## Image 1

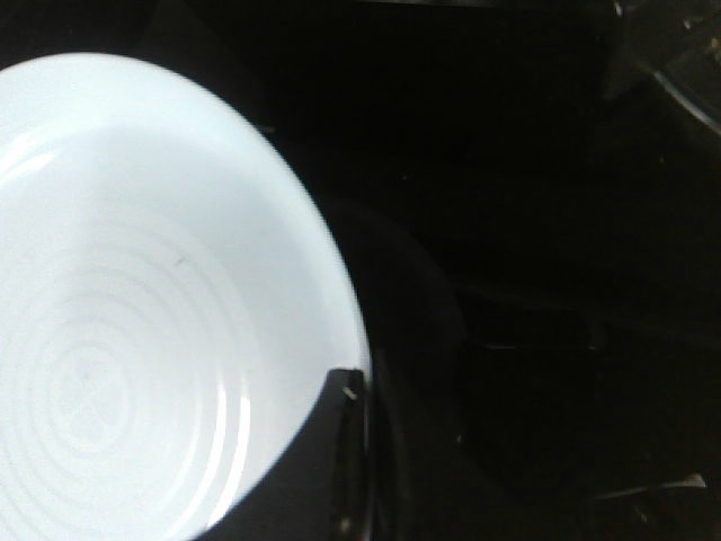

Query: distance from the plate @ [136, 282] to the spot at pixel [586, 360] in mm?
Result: Estimated: 132 mm.
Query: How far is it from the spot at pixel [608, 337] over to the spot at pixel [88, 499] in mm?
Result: Roughly 152 mm in a straight line.
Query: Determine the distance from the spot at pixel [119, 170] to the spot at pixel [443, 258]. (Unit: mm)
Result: Roughly 104 mm.
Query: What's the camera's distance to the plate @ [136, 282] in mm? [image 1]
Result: Its depth is about 143 mm.
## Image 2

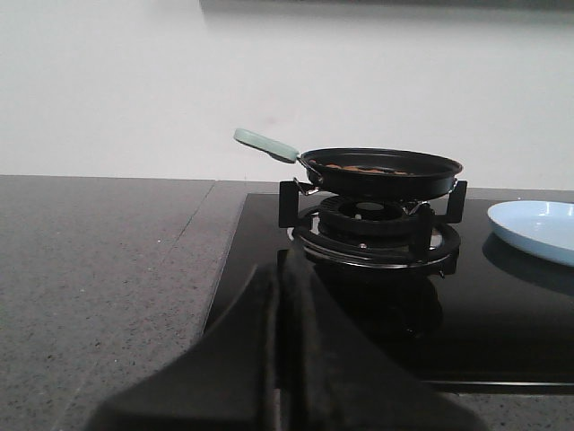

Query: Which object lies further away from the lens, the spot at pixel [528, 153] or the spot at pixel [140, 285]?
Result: the spot at pixel [528, 153]
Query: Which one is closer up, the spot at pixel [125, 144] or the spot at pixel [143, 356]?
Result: The nearer one is the spot at pixel [143, 356].
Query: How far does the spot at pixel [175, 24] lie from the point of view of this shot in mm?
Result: Looks like 683 mm.
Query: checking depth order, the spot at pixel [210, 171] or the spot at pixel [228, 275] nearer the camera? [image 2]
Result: the spot at pixel [228, 275]
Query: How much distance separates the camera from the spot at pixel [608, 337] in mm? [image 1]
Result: The depth is 169 mm.
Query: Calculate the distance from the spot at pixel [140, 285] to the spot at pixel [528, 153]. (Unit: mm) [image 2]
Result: Just about 665 mm.
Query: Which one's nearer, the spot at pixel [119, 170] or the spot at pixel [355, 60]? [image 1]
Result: The spot at pixel [119, 170], I think.
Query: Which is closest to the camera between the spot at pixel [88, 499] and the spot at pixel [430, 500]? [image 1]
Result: Going with the spot at pixel [430, 500].
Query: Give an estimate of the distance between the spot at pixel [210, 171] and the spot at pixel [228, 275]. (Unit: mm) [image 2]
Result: The distance is about 388 mm.
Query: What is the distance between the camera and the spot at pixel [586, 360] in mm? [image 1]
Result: Approximately 171 mm.
